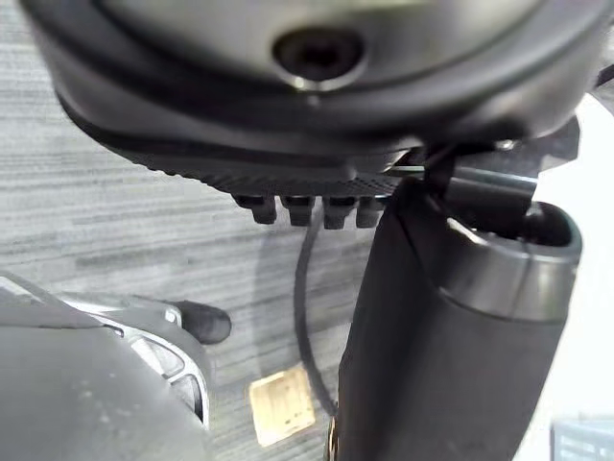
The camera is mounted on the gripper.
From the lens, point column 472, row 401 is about 2 inches away.
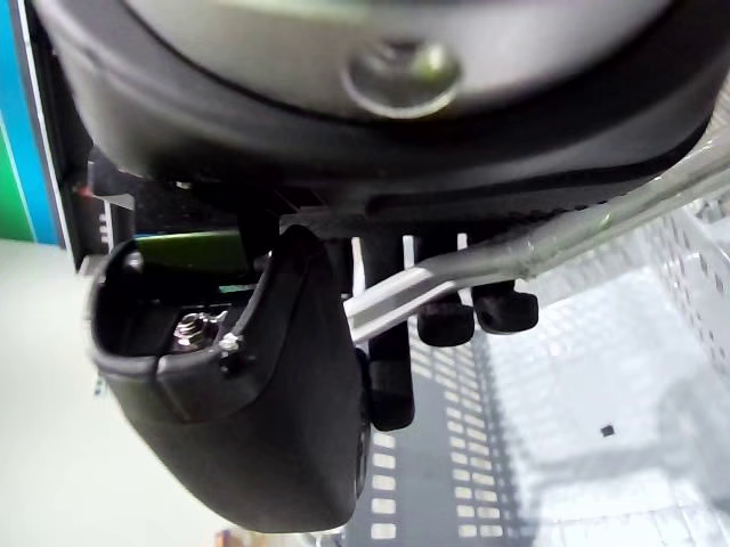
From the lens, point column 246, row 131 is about 2 inches away.
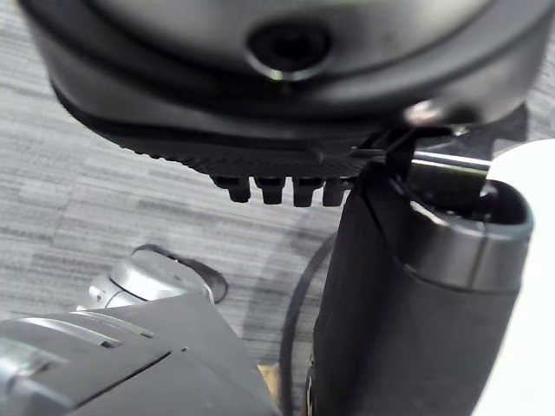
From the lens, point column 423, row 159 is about 2 inches away.
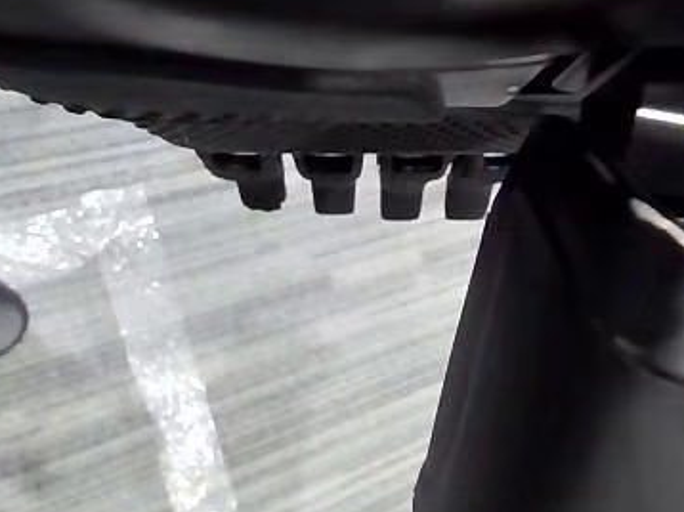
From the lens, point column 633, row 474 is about 2 inches away.
